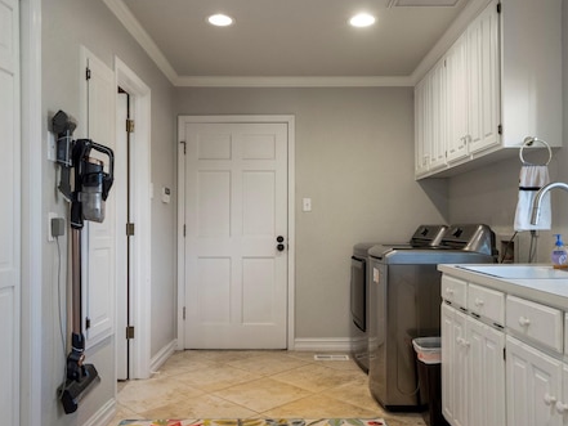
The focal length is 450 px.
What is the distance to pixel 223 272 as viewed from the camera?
4086mm

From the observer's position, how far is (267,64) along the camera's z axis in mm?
3712

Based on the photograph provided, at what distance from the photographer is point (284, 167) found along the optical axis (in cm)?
409

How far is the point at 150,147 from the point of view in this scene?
3361 mm

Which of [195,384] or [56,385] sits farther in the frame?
[195,384]

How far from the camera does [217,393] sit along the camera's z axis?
9.87 ft

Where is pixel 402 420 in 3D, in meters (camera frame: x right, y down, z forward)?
(0.69, 1.21, 2.56)

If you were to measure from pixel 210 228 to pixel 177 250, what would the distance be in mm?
360

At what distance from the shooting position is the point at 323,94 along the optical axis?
407 cm

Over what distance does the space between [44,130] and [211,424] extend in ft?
5.73

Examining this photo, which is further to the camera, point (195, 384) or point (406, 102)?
point (406, 102)

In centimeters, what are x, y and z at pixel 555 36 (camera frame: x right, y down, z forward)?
(141, -92, 229)

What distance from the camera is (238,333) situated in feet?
13.3

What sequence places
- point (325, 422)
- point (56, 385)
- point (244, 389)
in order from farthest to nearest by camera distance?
point (244, 389) > point (325, 422) > point (56, 385)

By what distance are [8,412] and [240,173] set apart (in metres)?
2.69

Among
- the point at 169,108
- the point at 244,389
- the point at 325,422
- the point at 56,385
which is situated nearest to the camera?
the point at 56,385

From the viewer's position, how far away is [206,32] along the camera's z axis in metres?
3.09

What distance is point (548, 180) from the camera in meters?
2.20

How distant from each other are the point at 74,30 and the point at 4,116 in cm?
71

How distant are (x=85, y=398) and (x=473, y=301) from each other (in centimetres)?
199

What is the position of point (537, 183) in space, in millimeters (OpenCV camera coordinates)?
(1264, -147, 2185)

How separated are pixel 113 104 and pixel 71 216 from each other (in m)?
0.86
